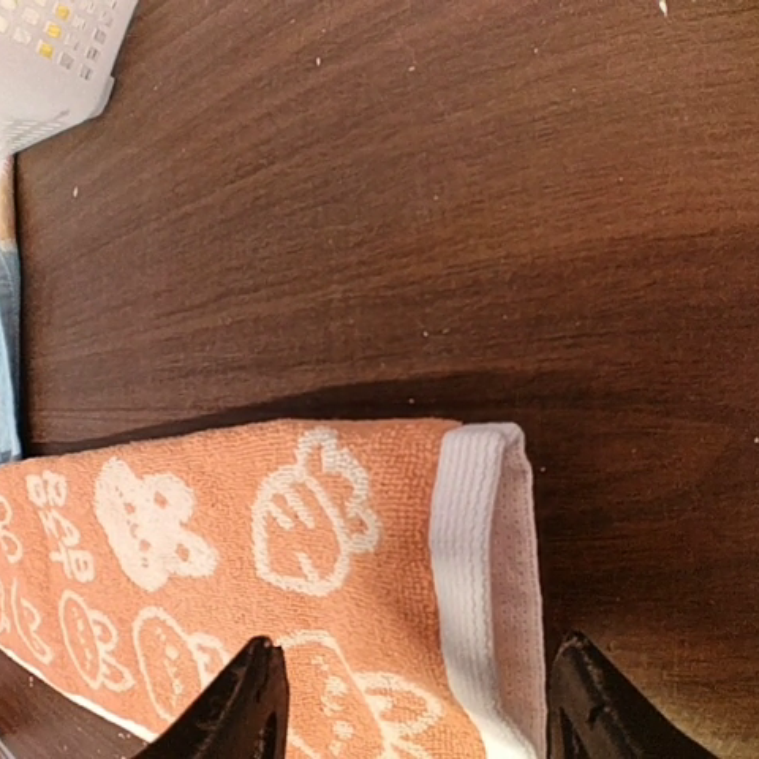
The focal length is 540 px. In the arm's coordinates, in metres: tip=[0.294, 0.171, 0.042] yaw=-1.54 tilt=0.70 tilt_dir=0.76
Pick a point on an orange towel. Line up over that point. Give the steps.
Orange towel: pixel (366, 544)
Where the gripper would land: (446, 640)
Offset right in the image ≈ -0.021 m
Offset up in the image ≈ 0.019 m
Image right, in the arm's axes = (cos(yaw), sin(yaw)) = (cos(-1.54), sin(-1.54)) = (0.031, -1.000)
Image up, in the arm's axes = (-sin(yaw), cos(yaw)) = (1.000, 0.031)
Move = offset right · image right + offset up · image up = -0.021 · (0.031, -1.000) + 0.019 · (1.000, 0.031) = (0.018, 0.022) m
Target = tip + move = (0.294, 0.171) + (0.018, 0.022) = (0.312, 0.193) m
Distance to move = √(0.018² + 0.022²) = 0.028 m
Lined up to begin with (within 0.02 m)? 0.028 ≥ 0.02, so no
